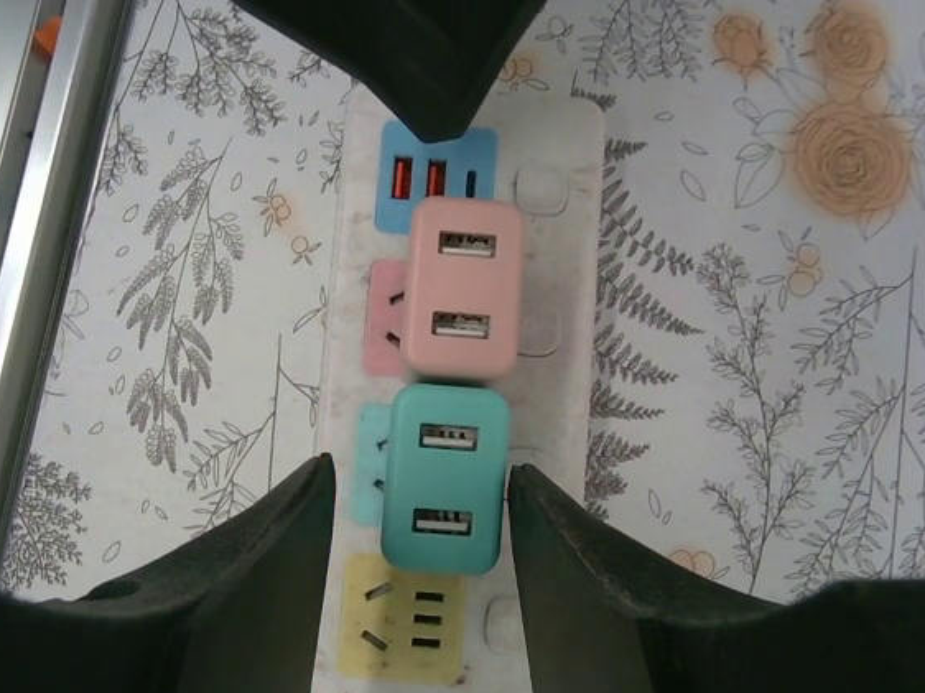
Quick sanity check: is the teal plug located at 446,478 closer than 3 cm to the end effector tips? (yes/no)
yes

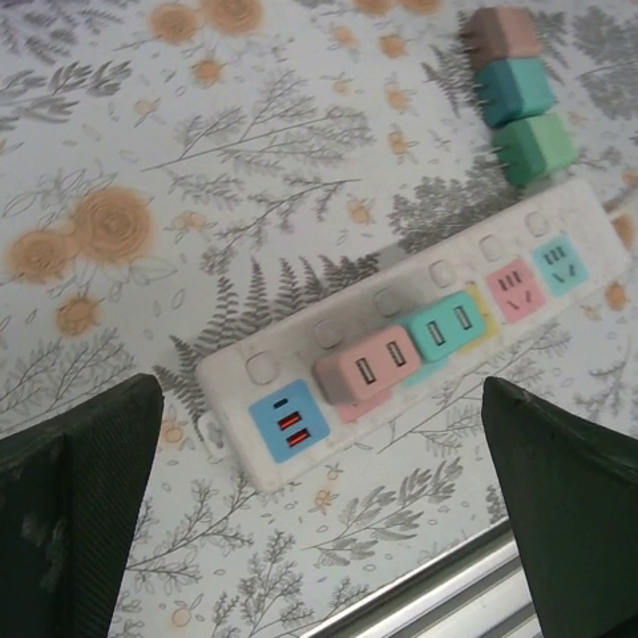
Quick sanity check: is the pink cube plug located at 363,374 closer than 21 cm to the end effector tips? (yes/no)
yes

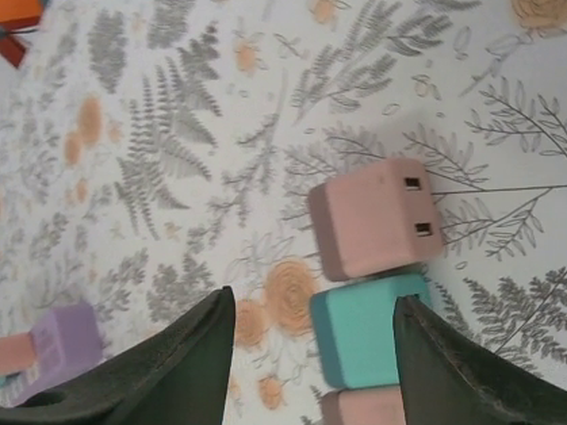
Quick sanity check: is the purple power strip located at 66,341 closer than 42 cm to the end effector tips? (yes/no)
yes

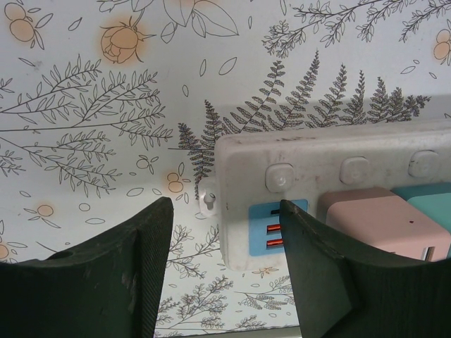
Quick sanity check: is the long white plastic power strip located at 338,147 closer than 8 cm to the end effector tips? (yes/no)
yes

